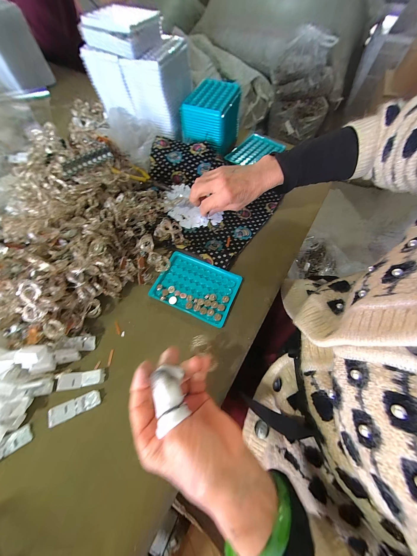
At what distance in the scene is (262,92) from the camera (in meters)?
1.292

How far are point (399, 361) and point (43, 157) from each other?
1.882ft

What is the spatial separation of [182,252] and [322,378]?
0.901ft

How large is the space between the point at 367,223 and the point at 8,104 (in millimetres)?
1824

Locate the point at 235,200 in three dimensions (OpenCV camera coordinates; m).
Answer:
(0.046, -0.132, 0.330)

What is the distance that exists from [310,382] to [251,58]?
2097 millimetres

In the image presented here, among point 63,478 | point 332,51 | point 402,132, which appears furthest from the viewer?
point 332,51

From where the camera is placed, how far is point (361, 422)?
16.0 centimetres

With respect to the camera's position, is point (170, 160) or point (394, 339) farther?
point (170, 160)

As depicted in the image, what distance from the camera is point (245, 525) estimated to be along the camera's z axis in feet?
0.487

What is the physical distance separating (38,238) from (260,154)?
18.99 inches

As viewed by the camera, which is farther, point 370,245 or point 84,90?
point 370,245

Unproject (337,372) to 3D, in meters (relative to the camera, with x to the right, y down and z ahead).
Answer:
(0.128, 0.094, 0.193)

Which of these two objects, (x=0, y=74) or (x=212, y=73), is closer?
(x=0, y=74)

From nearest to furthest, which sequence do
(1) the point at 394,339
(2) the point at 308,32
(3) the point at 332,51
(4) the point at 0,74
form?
1. (1) the point at 394,339
2. (4) the point at 0,74
3. (2) the point at 308,32
4. (3) the point at 332,51

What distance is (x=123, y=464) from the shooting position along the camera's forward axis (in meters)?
0.240

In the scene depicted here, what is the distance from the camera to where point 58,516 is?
0.216m

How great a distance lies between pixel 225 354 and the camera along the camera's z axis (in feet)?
0.952

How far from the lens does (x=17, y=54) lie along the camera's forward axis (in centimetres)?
57.0

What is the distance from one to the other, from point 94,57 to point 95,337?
529 millimetres

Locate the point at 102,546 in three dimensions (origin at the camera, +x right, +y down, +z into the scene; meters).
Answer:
(-0.112, 0.283, 0.205)

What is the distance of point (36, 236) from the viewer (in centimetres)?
25.4

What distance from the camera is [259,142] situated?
489 millimetres
